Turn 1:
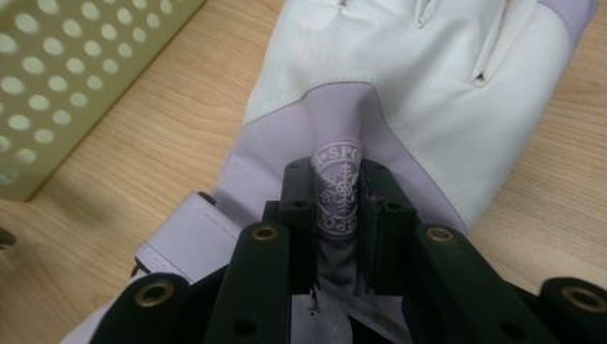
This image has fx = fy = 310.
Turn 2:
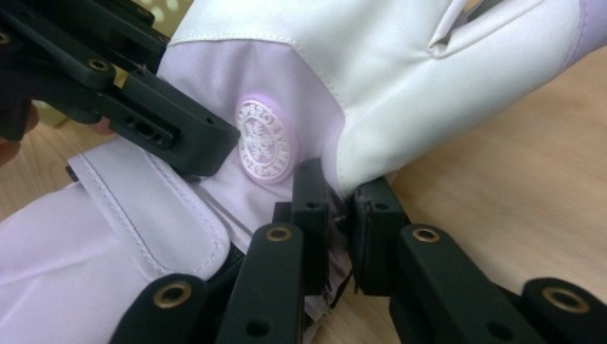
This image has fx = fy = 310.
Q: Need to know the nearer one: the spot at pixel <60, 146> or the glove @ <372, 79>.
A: the glove @ <372, 79>
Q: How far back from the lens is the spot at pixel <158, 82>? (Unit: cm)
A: 8.5 centimetres
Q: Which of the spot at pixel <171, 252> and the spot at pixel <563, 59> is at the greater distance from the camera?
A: the spot at pixel <171, 252>
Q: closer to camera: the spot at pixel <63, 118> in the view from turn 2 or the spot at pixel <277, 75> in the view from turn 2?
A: the spot at pixel <277, 75> in the view from turn 2
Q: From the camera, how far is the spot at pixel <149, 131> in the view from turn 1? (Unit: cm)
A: 20.7 centimetres
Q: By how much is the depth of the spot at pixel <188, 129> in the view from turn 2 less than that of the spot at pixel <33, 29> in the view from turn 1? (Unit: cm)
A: 7.8 centimetres
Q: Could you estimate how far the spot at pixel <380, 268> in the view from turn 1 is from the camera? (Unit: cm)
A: 7.7 centimetres
